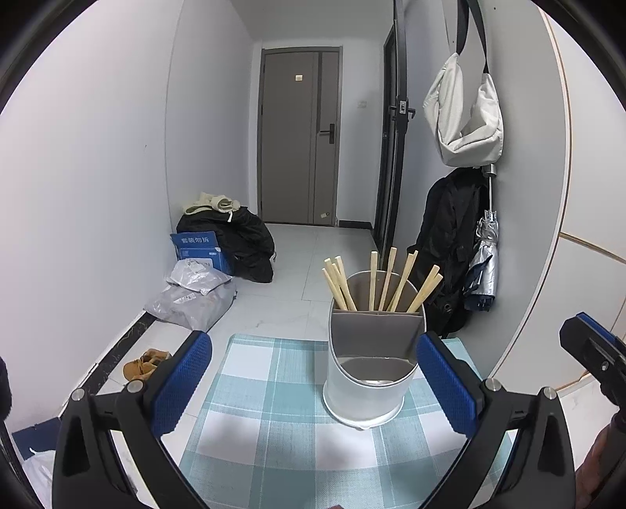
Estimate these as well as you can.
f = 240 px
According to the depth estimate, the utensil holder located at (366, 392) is 224 mm from the camera.
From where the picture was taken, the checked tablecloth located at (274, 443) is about 239 mm away.
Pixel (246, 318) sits 1128 mm from the camera.
